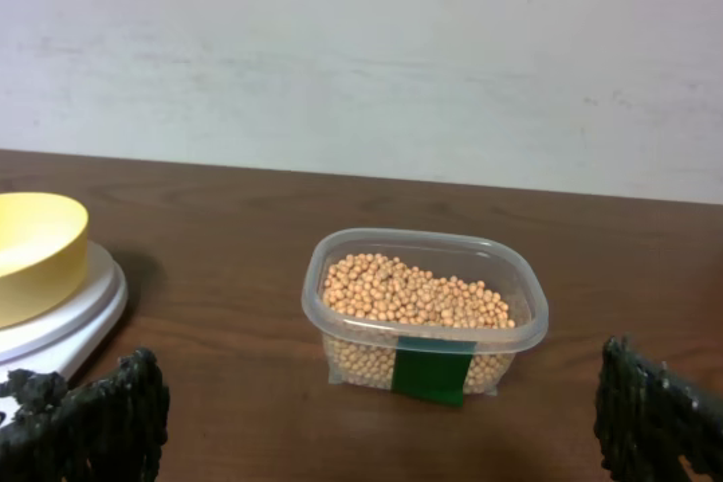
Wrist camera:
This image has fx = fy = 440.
Sliding the white scale near column 44, row 345 straight sideways out of the frame, which way is the longer trip, right or left? Right.
To push the white scale near column 44, row 345 off the nearer of the photo's left and right edges, which side of it do I poke, left or right? Right.
